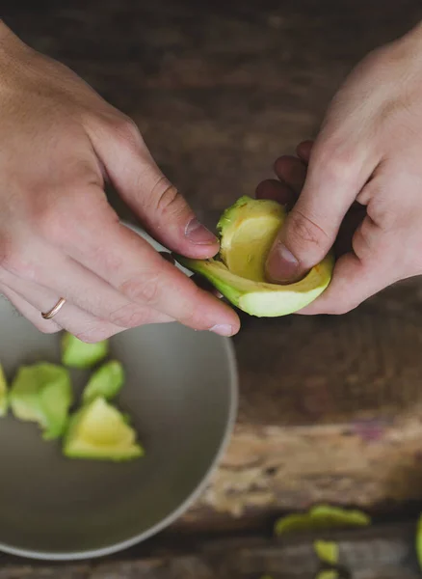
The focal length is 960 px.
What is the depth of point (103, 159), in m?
0.433
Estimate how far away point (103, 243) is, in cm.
41.4
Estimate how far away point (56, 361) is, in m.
0.599
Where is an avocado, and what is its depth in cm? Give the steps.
Location: (251, 258)
Endpoints: (217, 225), (303, 306)
Size in the image = √((303 − 217)² + (306 − 225)²) = 118 px
True size ≈ 5.8 cm
Distance from the camera = focal length × true size / size in the image = 960 × 5.8 / 118 = 47.2 cm
